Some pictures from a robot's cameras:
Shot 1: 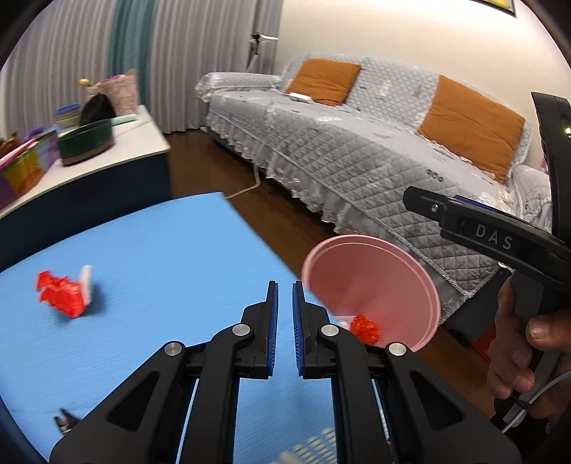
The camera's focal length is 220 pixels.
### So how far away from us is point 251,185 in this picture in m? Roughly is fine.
1.11 m

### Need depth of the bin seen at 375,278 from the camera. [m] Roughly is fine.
0.44 m

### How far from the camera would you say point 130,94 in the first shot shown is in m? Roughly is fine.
0.55 m

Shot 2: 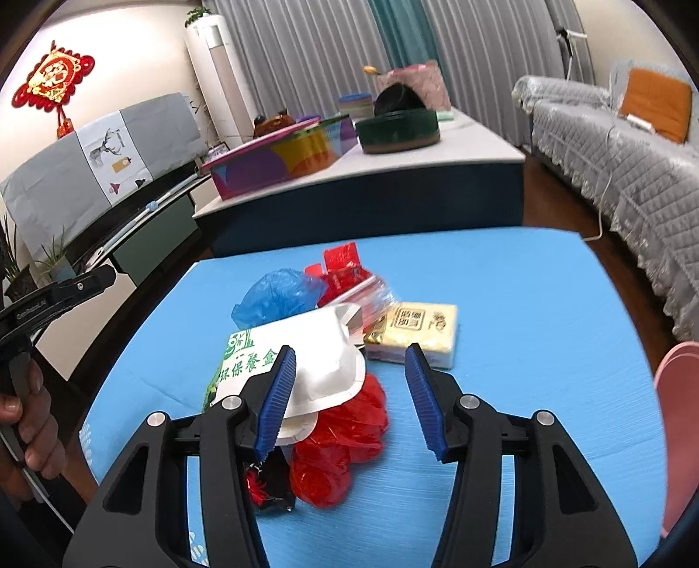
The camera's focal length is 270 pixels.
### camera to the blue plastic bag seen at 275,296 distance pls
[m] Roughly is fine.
0.21 m

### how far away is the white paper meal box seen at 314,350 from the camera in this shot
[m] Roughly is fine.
0.14 m

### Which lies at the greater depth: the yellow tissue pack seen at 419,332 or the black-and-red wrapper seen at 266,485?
The yellow tissue pack

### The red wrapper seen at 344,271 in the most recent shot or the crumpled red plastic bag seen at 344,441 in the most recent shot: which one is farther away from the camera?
The red wrapper

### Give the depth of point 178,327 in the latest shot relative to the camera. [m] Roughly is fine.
0.35 m

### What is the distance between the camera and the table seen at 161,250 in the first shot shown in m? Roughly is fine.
0.27 m

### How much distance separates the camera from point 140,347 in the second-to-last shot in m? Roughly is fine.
0.17 m

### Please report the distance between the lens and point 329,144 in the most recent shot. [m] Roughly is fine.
0.41 m

